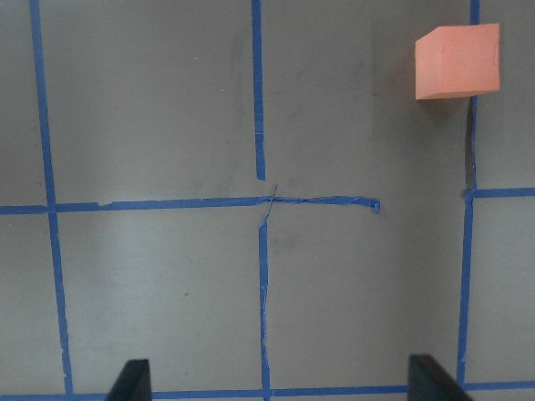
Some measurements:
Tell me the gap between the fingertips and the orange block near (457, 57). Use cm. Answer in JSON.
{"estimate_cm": 37.1}
